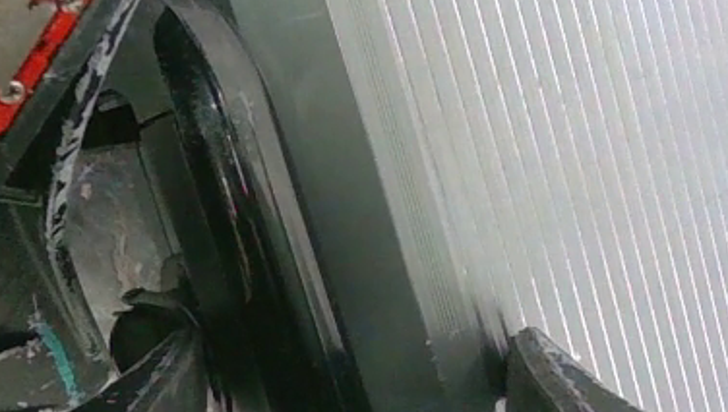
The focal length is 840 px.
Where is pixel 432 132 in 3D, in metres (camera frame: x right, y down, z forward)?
(0.012, -0.012, 0.144)

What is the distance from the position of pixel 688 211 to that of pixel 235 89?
106 millimetres

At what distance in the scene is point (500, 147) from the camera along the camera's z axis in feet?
0.498

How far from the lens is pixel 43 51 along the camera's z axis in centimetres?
7.2

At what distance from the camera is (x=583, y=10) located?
0.543ft

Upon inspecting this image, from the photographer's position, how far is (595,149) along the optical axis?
0.542 ft

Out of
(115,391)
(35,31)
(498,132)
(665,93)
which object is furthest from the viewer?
(665,93)

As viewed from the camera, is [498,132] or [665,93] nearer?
[498,132]

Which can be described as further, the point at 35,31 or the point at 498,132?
the point at 498,132

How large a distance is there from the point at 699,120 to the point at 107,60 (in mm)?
137

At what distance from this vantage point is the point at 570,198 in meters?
0.160

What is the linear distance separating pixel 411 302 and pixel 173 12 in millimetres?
58

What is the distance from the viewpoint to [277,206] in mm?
127

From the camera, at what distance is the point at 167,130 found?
129 millimetres

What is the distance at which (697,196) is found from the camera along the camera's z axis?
181 millimetres

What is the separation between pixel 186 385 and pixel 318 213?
3.4cm

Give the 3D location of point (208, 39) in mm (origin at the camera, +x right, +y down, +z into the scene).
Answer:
(-23, -25, 125)

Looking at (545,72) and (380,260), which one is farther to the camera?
(545,72)

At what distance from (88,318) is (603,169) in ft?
0.335

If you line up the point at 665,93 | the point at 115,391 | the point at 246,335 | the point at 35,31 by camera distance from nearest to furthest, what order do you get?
the point at 35,31, the point at 115,391, the point at 246,335, the point at 665,93

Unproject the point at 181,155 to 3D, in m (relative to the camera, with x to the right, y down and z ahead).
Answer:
(-0.028, -0.008, 0.129)

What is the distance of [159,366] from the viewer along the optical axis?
0.120 meters
